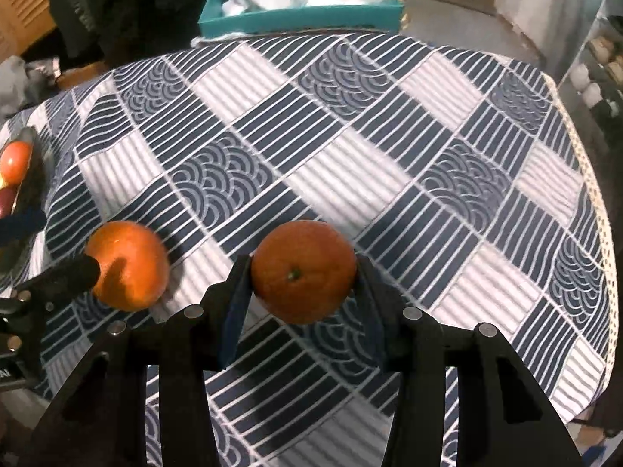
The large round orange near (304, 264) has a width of 4.2cm.
